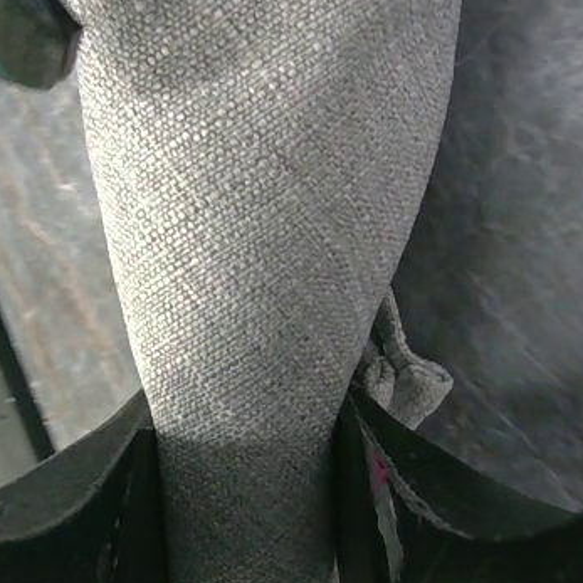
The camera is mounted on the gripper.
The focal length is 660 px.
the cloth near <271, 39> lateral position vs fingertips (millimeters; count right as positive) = 3
